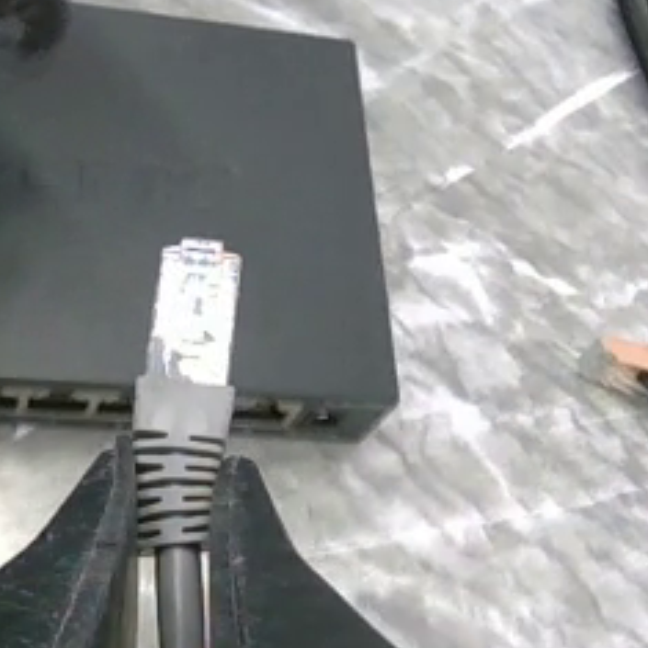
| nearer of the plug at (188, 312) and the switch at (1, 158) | plug |
